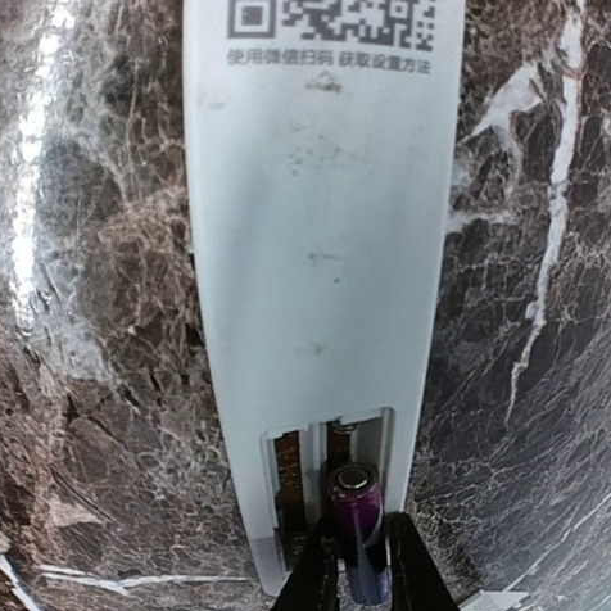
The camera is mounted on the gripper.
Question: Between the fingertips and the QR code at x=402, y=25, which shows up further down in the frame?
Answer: The fingertips

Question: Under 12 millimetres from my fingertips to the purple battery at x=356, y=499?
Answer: No

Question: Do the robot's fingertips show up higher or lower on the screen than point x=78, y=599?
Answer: Higher

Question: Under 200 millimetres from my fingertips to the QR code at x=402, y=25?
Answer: Yes

